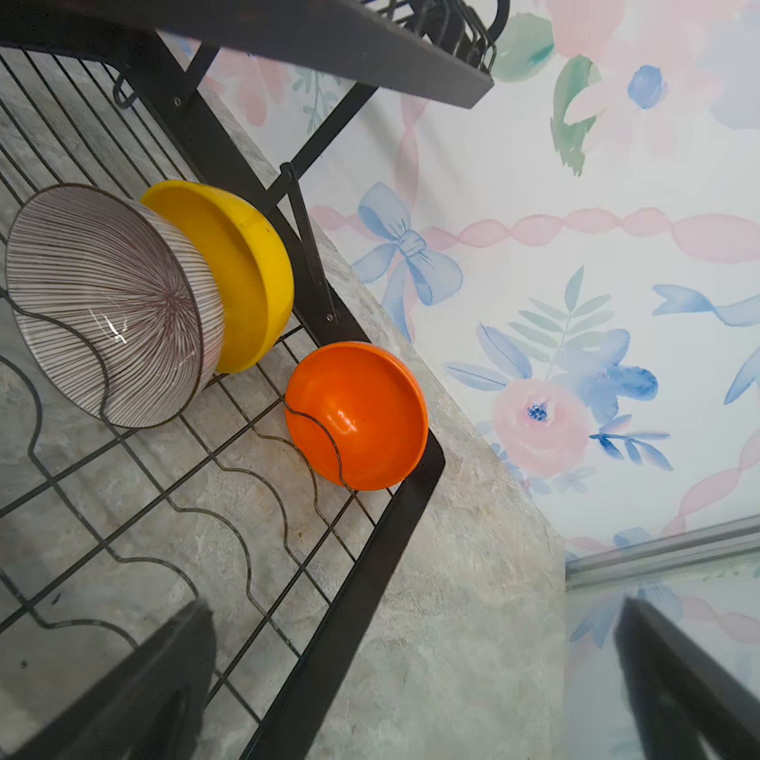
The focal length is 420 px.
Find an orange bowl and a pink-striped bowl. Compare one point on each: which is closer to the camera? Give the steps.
Orange bowl: at (351, 386), depth ≈ 32.4 cm
Pink-striped bowl: at (106, 270), depth ≈ 24.0 cm
Depths: 24.0 < 32.4
Closer: pink-striped bowl
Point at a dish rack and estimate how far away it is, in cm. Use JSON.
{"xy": [38, 531], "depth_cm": 21.0}
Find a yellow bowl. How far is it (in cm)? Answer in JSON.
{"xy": [228, 230], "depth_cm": 24.0}
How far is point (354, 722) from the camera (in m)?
0.291
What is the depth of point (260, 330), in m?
0.256
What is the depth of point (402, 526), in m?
0.318
